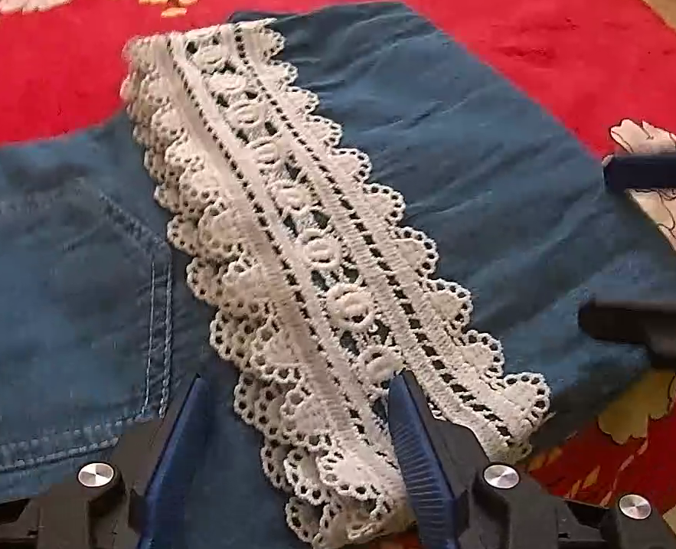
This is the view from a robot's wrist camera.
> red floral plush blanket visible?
yes
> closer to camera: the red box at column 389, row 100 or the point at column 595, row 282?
not in view
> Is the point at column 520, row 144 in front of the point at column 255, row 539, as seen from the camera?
no
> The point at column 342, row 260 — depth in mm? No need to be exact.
136
